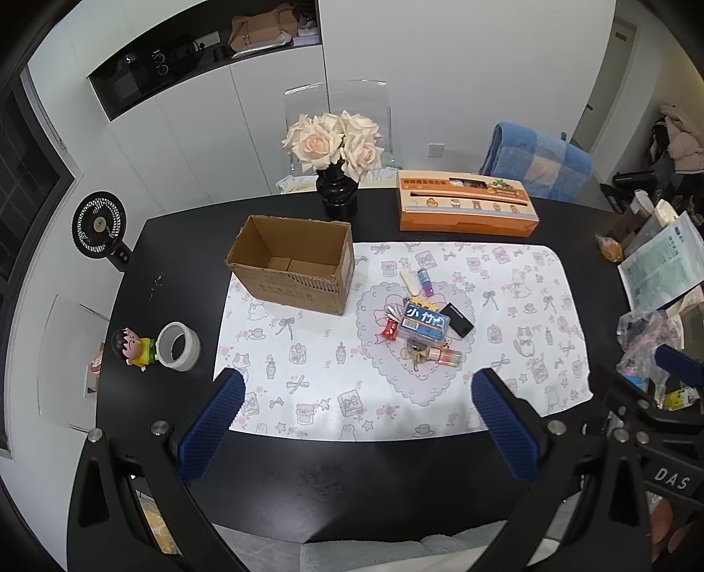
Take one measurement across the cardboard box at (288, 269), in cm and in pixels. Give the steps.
True span ~ 16.0 cm
Edges: (282, 304), (298, 219)
Span in pixels = sqrt((298 - 282)**2 + (304 - 219)**2) = 86 px
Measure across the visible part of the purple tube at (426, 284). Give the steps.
True span ~ 5.8 cm
Edges: (420, 269), (431, 296)
Span in pixels = sqrt((431 - 420)**2 + (296 - 269)**2) = 29 px
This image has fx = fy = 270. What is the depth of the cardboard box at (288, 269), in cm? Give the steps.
Depth = focal length * true span / span in pixels = 270 * 16.0 / 86 = 50.2 cm
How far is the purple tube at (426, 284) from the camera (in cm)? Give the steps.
Depth = focal length * true span / span in pixels = 270 * 5.8 / 29 = 54.0 cm
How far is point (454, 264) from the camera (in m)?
0.548
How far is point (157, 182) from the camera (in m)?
1.285
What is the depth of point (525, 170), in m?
0.728
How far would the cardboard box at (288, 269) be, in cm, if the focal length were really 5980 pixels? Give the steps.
Depth = focal length * true span / span in pixels = 5980 * 16.0 / 86 = 1112.6 cm
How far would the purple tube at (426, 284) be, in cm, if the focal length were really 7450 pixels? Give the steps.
Depth = focal length * true span / span in pixels = 7450 * 5.8 / 29 = 1490.0 cm
